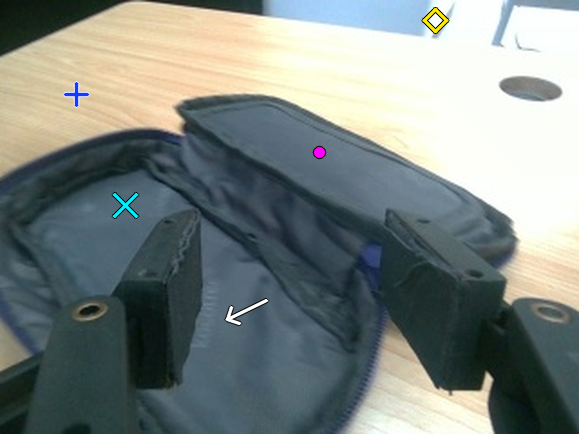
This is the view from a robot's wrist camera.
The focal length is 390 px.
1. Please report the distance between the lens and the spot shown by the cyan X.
24.1 centimetres
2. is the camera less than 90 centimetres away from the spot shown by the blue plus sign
yep
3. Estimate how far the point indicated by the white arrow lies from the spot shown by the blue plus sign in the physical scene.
30.6 centimetres
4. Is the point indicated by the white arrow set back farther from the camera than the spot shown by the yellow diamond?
nope
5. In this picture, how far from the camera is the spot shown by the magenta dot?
24.2 centimetres
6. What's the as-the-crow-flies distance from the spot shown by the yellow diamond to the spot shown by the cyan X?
187.9 centimetres
